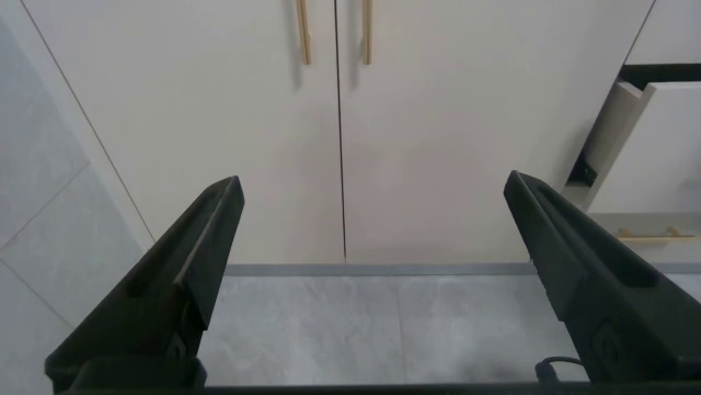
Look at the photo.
Prompt: What's the camera's distance to the spot at pixel (303, 59)?
Response: about 47.1 cm

Prompt: How far off is the cabinet doors at (439, 131) from the spot at pixel (138, 168)?
Response: about 51.8 cm

Prompt: What's the additional depth of the spot at pixel (250, 312) compared with the spot at pixel (138, 168)?
Response: about 19.7 cm

Prompt: I'd like to know how much farther the spot at pixel (249, 285) is than the cabinet doors at (439, 131) from where the camera is.
Response: about 30.3 cm

Prompt: Is the spot at pixel (126, 258) more than 50 cm from where the picture was taken? Return a boolean.
Response: true

Prompt: I want to know how far the spot at pixel (596, 137) is from the camera.
Response: about 57.5 cm

Prompt: distance from camera to the spot at pixel (666, 232)?
Response: about 71.4 cm

